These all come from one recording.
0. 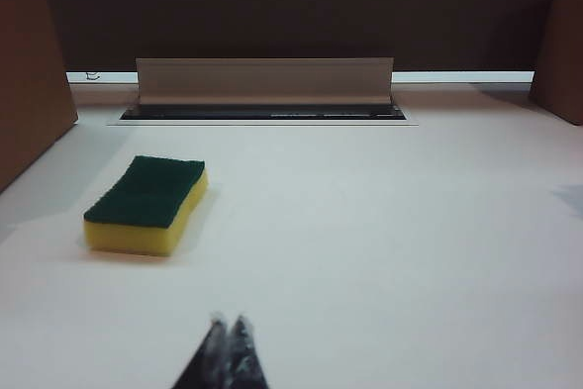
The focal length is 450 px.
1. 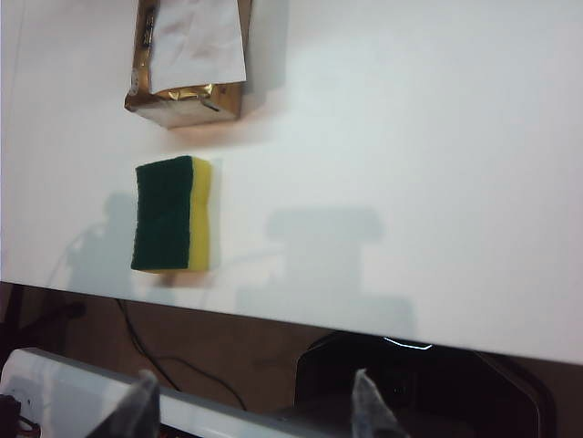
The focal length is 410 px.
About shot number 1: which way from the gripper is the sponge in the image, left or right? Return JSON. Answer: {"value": "left"}
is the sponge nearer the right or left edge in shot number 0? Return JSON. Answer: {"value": "left"}
